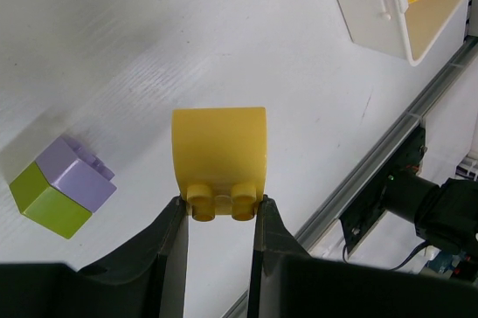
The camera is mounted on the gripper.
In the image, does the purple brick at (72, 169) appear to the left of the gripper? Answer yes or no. Yes.
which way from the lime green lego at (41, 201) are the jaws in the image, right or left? Right.
